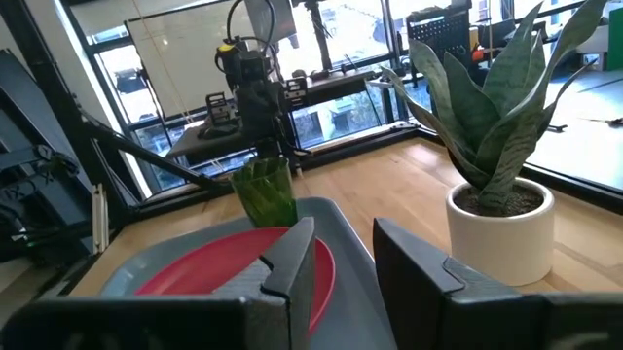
From the lens, the point at (388, 34) is about 3.5 metres away.
Depth-wise, of the point at (487, 42) and the point at (420, 48), the nearer is the point at (420, 48).
Out of the point at (113, 211) and the point at (508, 19), the one further from the camera is the point at (508, 19).
Measured point to point, the point at (487, 42) and the point at (444, 247) are 2.7 metres apart.
The camera's distance to the point at (444, 247) comes out to 0.4 metres.
